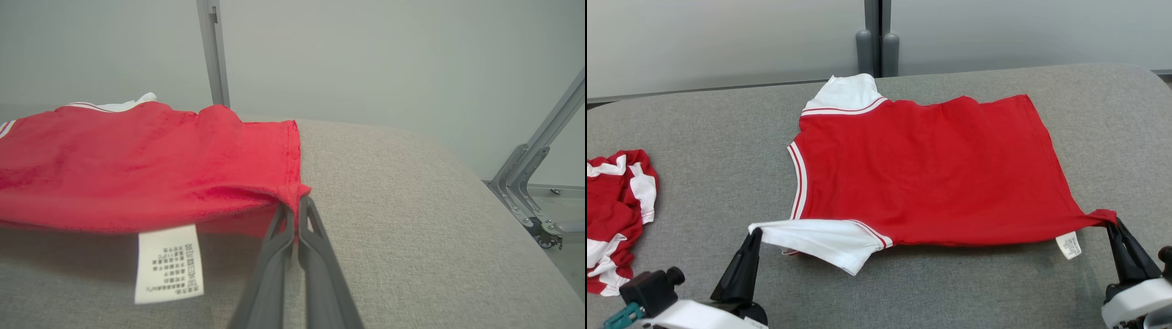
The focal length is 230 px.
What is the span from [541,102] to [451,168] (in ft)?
1.997

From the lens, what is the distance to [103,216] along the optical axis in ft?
0.379

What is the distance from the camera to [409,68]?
1.940 ft

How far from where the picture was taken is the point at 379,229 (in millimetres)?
209

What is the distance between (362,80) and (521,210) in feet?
2.212

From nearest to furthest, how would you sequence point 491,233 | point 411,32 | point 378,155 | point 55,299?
point 55,299
point 491,233
point 378,155
point 411,32

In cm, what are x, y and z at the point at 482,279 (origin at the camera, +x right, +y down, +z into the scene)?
(16.0, 8.1, 18.4)

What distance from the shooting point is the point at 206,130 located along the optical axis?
29.2 cm

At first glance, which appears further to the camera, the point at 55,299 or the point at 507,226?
the point at 507,226

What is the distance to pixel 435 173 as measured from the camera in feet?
0.976

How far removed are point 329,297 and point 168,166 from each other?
0.231 m

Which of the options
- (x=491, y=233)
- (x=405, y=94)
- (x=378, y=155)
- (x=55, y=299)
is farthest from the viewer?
(x=405, y=94)

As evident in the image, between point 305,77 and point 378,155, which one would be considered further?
point 305,77

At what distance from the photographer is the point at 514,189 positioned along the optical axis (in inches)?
30.43

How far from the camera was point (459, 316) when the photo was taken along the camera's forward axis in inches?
6.24

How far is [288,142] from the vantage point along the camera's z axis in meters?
0.300

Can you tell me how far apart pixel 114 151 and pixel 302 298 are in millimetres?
252

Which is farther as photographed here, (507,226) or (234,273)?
(507,226)

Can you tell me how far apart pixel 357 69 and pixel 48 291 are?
2.246 feet

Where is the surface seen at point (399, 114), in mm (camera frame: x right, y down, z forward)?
(320, -203, 671)

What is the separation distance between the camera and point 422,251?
0.196 metres

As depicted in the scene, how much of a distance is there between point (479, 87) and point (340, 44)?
16.02 inches

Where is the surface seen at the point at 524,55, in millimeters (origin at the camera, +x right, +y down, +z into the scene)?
(596, -327, 544)
